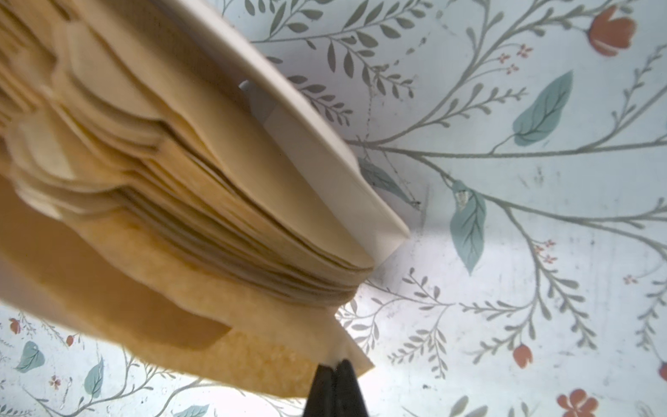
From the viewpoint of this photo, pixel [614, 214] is 11.7 centimeters away.
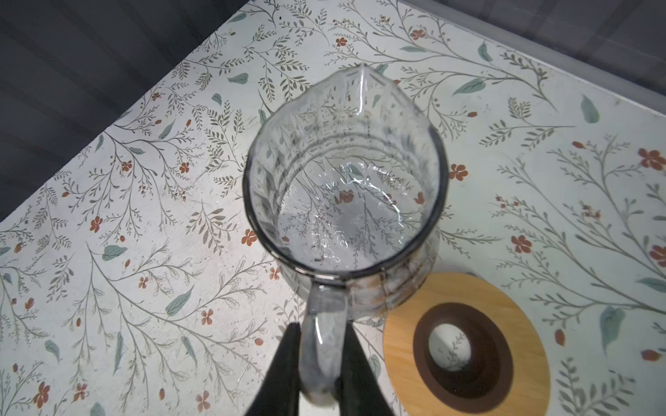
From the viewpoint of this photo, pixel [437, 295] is 17.1 centimeters away.
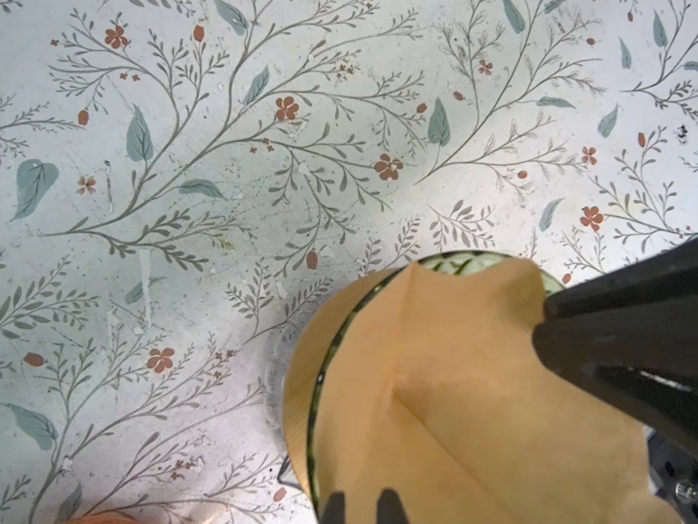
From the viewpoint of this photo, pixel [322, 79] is 29.3 centimeters away.
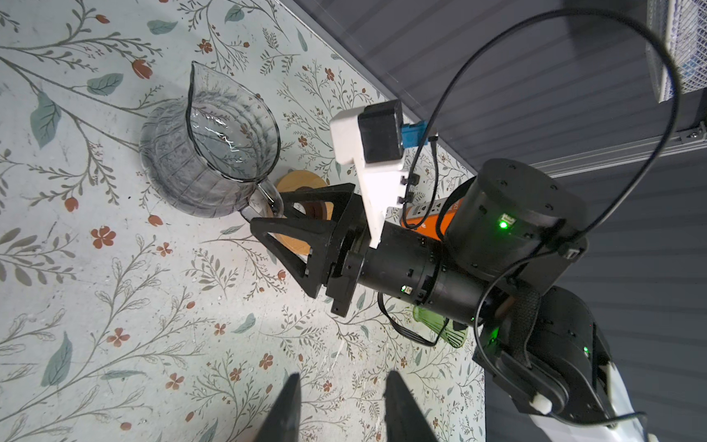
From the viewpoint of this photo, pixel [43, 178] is 20.3 centimeters away.
